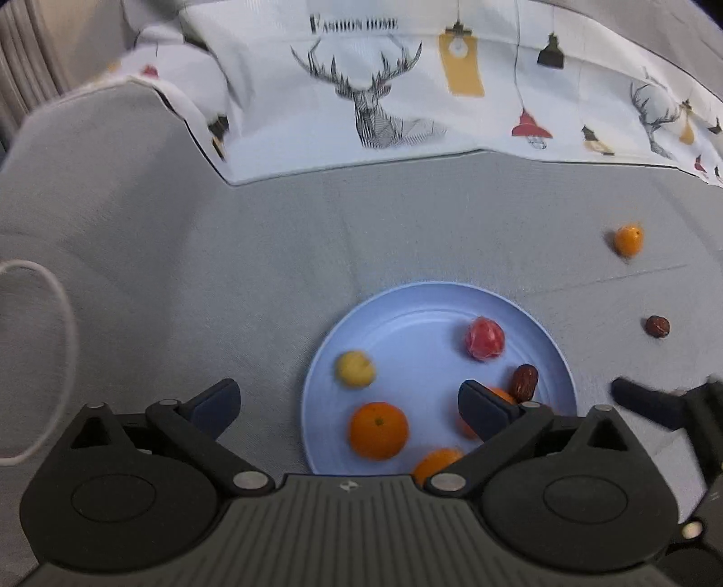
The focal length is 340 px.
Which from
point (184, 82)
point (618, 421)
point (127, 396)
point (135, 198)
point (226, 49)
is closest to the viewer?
point (618, 421)

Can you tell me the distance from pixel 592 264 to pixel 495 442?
319 mm

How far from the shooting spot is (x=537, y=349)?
0.229m

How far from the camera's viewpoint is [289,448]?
0.675ft

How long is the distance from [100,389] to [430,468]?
19.9cm

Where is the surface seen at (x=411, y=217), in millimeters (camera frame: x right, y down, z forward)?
(60, -84, 327)

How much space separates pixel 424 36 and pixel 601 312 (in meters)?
0.430

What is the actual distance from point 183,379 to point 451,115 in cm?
45.2

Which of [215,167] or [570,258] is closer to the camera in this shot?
[570,258]

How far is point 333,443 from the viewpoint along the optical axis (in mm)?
202

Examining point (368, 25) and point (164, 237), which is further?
point (368, 25)

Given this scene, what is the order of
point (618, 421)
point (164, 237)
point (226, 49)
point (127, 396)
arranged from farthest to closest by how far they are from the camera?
point (226, 49) > point (164, 237) > point (127, 396) > point (618, 421)

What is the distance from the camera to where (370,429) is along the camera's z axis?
7.47 inches

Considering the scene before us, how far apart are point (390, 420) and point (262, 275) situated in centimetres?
16.8

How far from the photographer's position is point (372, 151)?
387mm

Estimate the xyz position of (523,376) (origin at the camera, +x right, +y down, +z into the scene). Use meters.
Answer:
(0.124, 0.055, 0.217)

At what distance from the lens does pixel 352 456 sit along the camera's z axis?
0.200 m

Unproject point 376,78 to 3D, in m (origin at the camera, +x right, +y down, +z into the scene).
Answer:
(0.035, -0.313, 0.398)

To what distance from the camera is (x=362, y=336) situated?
0.242 meters

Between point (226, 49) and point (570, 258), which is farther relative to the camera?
point (226, 49)

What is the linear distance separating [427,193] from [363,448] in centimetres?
26.9

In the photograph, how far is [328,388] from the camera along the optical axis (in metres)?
0.219

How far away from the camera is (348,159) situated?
1.250 feet
